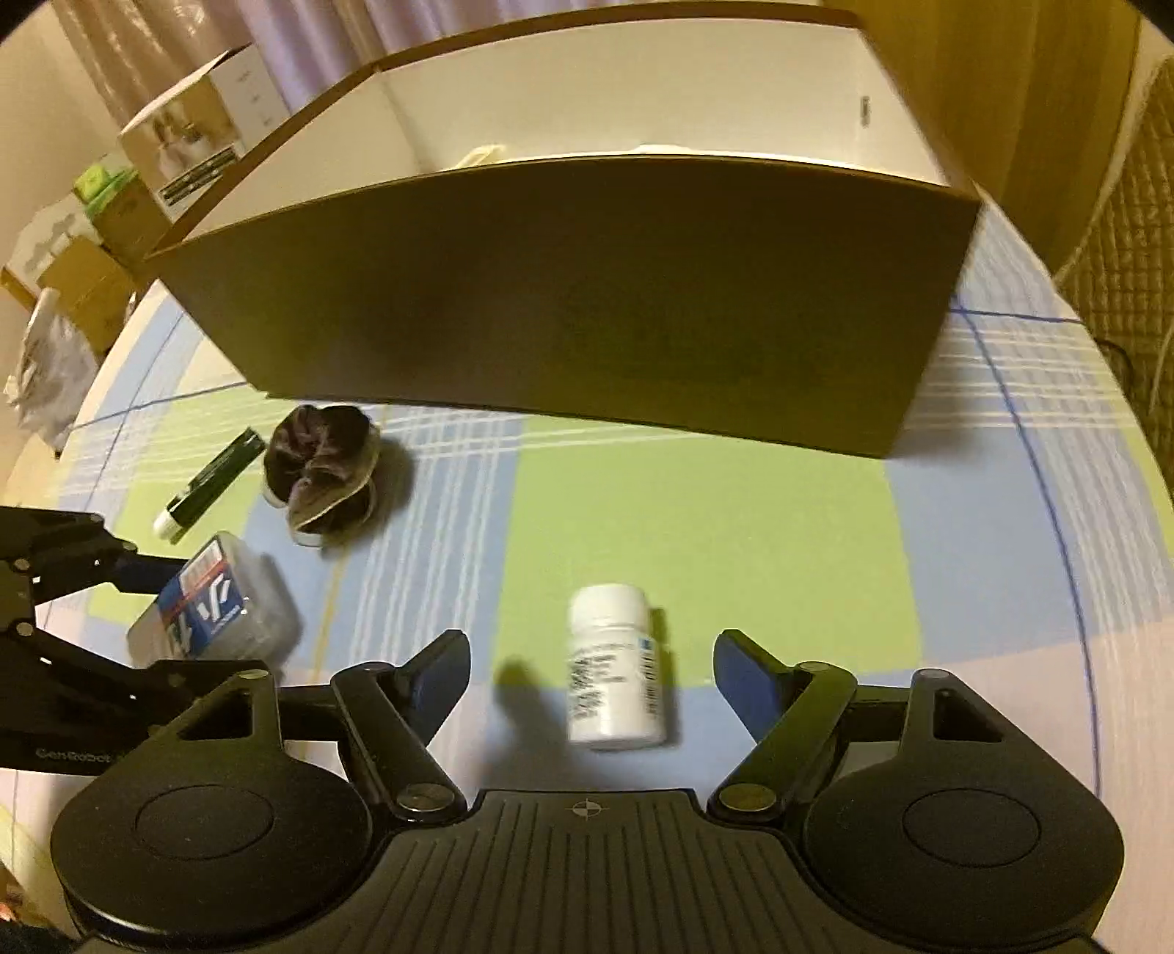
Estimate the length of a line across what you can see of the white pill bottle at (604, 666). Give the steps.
Actual span ≈ 2.5 cm
Edges: (568, 666), (662, 666)
Apparent span = 662 − 568 = 94 px
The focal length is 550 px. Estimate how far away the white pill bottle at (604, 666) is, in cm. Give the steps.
Distance = focal length × actual span / apparent span = 550 × 2.5 / 94 = 14.6 cm
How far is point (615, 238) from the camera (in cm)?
13.9
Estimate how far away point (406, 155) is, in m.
0.359
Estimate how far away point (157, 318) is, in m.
0.397
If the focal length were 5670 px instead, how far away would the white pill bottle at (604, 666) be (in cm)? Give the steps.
Distance = focal length × actual span / apparent span = 5670 × 2.5 / 94 = 150.8 cm
